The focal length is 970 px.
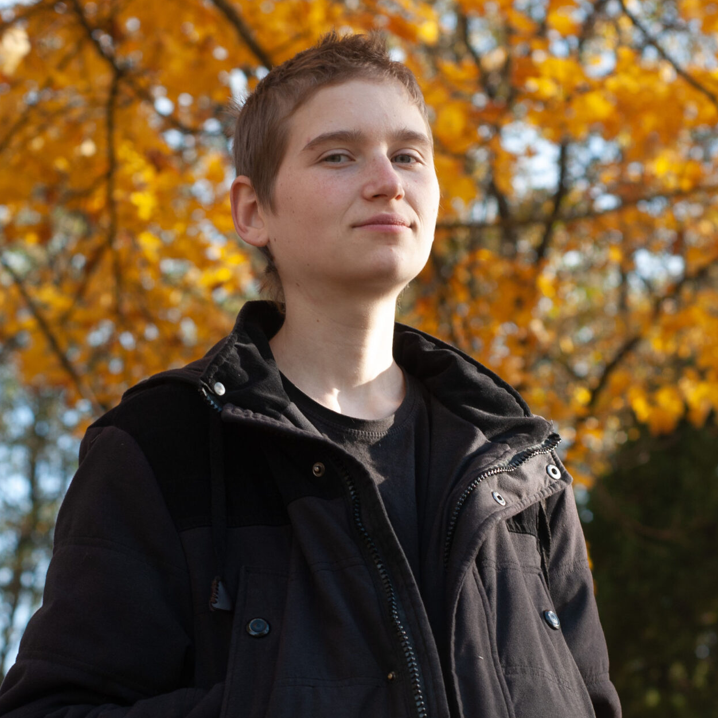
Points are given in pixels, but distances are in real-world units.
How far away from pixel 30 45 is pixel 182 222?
963mm

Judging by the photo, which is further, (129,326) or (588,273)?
(588,273)

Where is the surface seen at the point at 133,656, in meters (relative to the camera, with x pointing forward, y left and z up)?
(1.32, 0.31, -0.41)

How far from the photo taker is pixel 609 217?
5437 mm

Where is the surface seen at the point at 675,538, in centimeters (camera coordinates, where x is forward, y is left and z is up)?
(598, -193, -110)

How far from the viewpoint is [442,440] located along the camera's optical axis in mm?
1641

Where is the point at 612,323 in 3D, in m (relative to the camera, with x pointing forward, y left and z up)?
(8.70, -2.26, 0.32)

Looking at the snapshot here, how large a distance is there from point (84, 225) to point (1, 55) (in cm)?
378

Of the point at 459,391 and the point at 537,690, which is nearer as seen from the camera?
the point at 537,690

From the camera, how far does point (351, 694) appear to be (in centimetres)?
126

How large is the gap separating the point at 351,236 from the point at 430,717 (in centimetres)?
74

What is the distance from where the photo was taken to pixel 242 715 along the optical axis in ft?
4.08

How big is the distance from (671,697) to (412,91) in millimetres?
6036

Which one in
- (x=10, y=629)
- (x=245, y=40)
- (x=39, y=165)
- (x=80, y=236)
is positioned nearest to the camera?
(x=245, y=40)

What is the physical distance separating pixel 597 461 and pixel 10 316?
4287 millimetres

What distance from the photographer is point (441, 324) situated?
13.6 ft

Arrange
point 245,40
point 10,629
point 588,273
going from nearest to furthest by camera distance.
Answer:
1. point 245,40
2. point 588,273
3. point 10,629

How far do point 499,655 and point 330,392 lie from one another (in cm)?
51

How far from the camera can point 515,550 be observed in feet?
5.13

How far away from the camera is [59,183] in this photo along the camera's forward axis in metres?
4.71

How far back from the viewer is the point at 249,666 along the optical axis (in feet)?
4.20

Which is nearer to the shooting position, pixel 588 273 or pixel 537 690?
pixel 537 690

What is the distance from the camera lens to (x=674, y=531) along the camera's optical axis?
6424mm
